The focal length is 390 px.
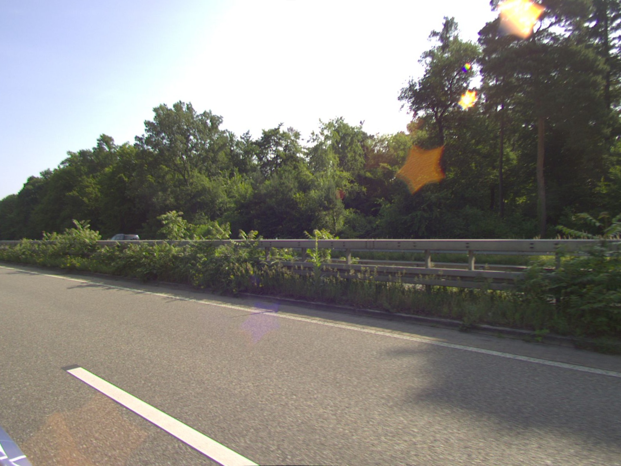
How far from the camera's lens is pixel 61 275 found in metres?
16.7

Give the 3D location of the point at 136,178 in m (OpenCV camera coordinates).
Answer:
(-27.51, -8.29, 59.93)

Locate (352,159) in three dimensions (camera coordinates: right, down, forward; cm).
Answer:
(672, -1169, 6332)

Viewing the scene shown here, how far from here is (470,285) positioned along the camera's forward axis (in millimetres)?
6710

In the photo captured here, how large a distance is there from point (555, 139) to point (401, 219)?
15.0 metres

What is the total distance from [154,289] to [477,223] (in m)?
25.6

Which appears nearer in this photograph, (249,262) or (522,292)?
(522,292)

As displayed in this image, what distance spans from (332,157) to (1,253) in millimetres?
37776

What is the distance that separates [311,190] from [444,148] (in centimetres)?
1416

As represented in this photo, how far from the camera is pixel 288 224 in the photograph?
4197cm

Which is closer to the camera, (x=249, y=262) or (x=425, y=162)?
(x=249, y=262)

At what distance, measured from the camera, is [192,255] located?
1318cm

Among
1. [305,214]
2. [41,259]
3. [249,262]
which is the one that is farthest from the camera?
[305,214]

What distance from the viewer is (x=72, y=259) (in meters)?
16.7

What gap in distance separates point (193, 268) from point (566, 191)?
33.5 metres

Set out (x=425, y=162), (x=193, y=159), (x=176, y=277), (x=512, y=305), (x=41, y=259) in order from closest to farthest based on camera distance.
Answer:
(x=512, y=305)
(x=176, y=277)
(x=41, y=259)
(x=425, y=162)
(x=193, y=159)

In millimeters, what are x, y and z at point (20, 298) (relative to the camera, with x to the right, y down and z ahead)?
(-7386, 1619, 9559)

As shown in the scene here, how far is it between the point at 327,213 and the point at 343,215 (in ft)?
5.81

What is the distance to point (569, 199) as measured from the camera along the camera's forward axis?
33.2 metres

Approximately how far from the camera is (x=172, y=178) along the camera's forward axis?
66839 mm

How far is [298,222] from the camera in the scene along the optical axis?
134 ft

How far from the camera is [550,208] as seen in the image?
3311 centimetres

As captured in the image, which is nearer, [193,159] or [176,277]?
[176,277]
